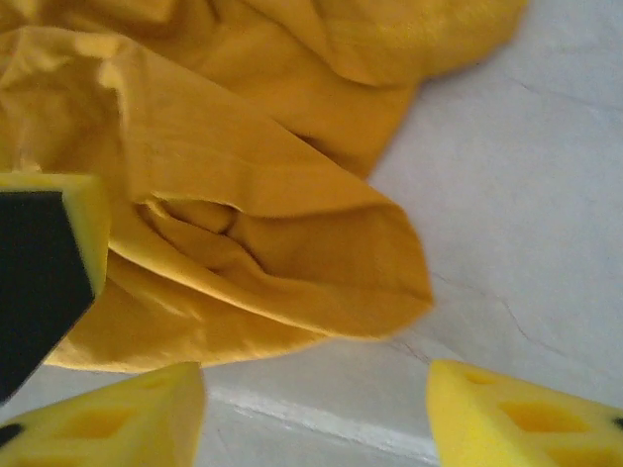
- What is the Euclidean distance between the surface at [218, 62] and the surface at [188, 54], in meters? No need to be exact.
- The distance is about 0.02m.
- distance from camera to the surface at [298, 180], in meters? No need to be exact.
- Somewhere near 0.16m.
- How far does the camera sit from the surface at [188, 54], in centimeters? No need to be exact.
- About 19cm from the camera.
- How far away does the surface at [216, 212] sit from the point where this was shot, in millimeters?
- The camera is 157mm from the surface at [216, 212].
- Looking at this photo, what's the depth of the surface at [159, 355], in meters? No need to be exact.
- Estimated at 0.16m.
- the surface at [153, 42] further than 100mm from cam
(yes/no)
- Yes.
